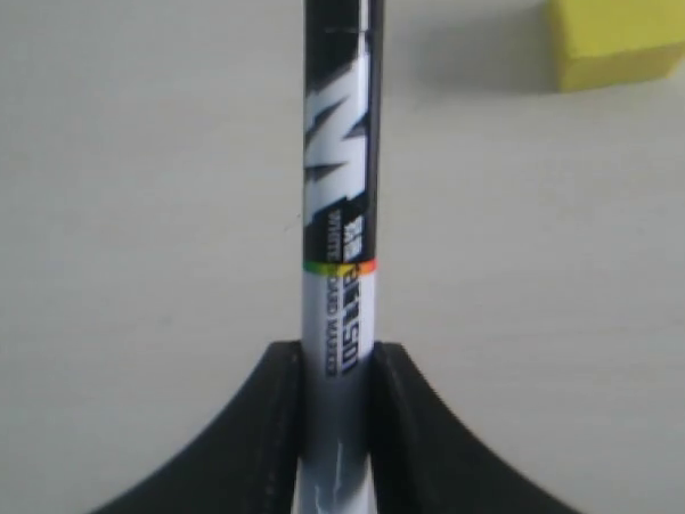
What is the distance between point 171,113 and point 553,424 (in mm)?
334

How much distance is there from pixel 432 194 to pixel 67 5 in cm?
33.0

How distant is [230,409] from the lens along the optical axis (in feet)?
0.290

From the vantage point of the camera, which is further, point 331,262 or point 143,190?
point 143,190

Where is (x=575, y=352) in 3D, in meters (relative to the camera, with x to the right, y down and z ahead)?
(0.137, 0.056, 0.338)

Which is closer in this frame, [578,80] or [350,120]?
[350,120]

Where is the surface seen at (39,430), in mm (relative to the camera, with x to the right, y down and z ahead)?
(-232, 132, 437)

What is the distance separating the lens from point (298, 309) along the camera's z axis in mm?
385

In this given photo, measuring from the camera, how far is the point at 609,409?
0.333 meters

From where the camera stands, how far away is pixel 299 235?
38.5cm

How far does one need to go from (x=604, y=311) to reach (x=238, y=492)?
31.5cm

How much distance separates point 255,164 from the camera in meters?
0.396

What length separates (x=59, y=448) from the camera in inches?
16.99

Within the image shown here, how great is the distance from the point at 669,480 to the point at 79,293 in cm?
41.0

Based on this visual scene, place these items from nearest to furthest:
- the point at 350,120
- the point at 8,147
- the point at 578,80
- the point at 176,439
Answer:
the point at 350,120, the point at 578,80, the point at 176,439, the point at 8,147

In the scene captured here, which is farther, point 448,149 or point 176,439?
point 176,439

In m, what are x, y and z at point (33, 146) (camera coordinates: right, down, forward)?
(-0.246, -0.088, 0.446)

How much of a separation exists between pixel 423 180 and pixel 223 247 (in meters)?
0.149

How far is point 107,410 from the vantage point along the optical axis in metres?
0.422

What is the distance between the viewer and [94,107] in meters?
0.432

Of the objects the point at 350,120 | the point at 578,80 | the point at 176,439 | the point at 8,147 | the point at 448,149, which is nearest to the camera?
the point at 350,120

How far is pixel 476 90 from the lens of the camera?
1.173 feet

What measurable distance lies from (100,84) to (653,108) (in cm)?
38.6
